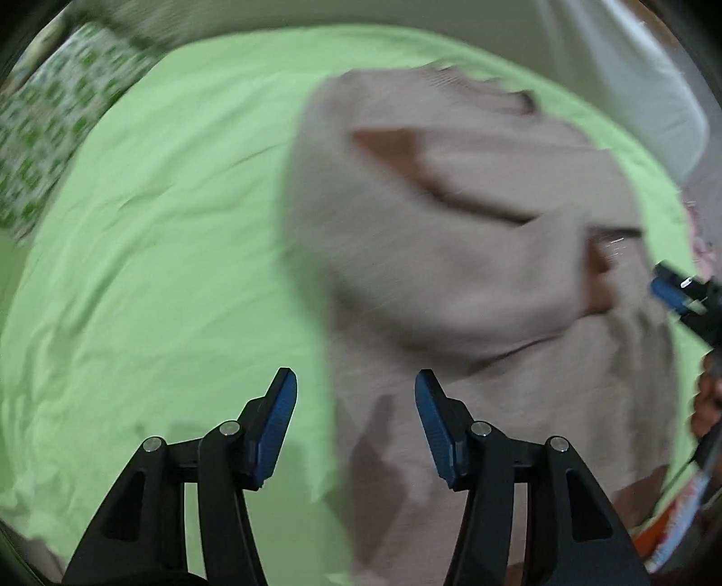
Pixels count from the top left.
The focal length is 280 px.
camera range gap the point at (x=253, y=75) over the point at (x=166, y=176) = 61 millimetres
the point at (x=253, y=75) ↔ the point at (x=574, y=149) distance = 463 millimetres
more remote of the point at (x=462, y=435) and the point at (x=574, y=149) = the point at (x=574, y=149)
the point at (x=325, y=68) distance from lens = 275 millimetres
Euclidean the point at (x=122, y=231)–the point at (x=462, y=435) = 312 millimetres
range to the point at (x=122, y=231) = 197 millimetres
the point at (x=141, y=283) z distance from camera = 184 millimetres
